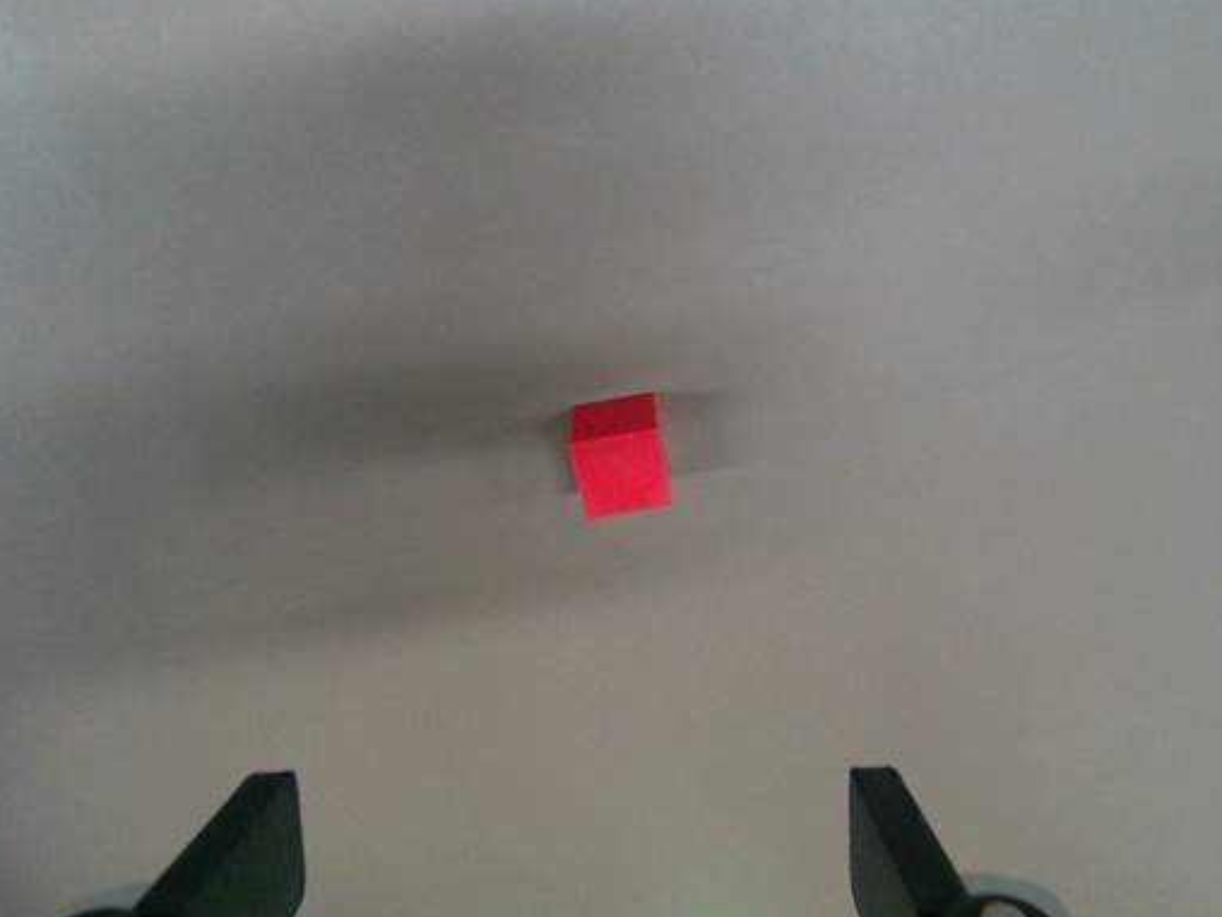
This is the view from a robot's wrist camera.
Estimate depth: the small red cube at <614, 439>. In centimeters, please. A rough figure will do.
Looks like 36 centimeters.
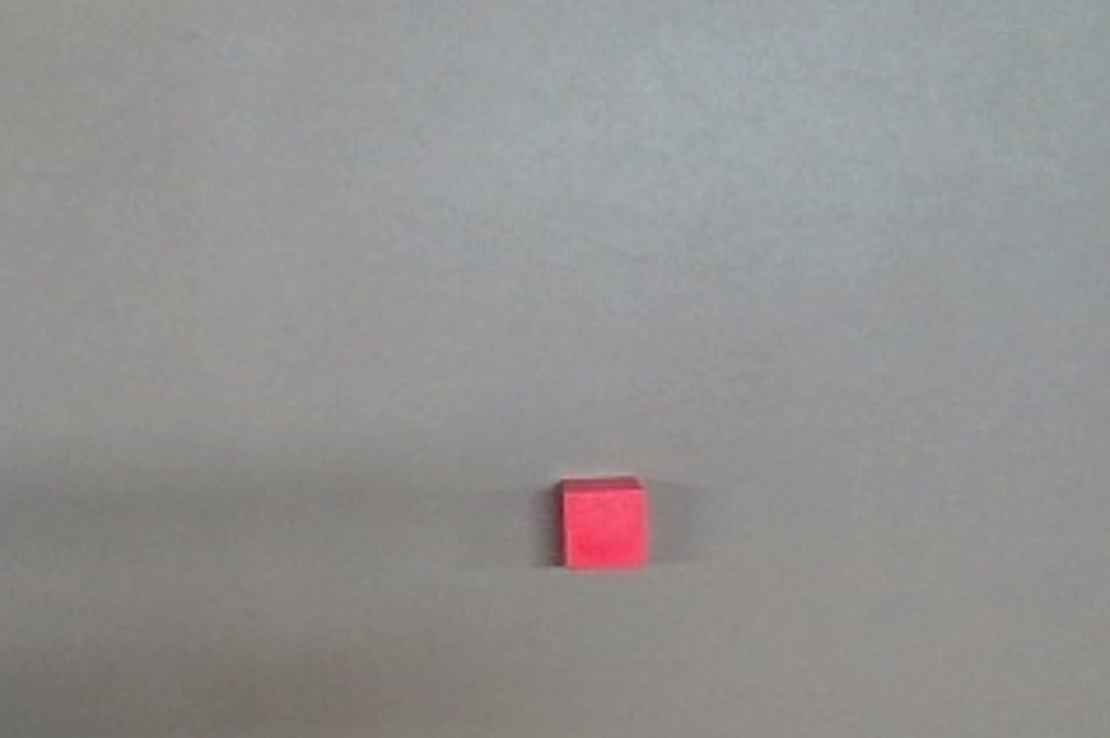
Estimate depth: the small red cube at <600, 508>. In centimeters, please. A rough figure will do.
Looks like 59 centimeters.
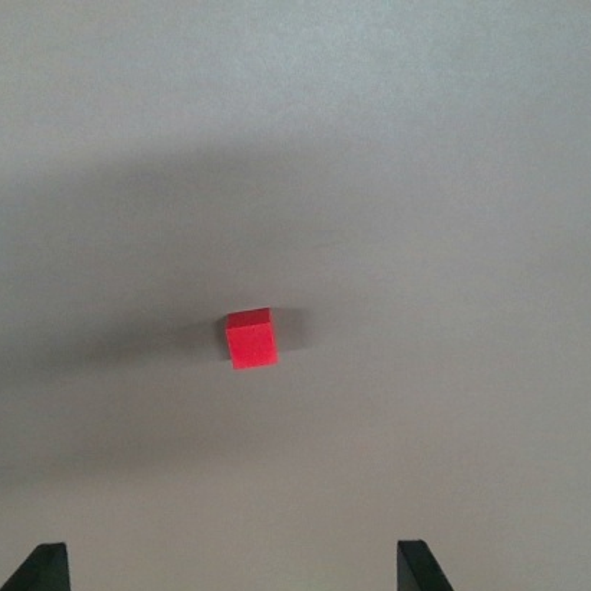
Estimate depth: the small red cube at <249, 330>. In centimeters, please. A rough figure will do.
Looks like 43 centimeters.
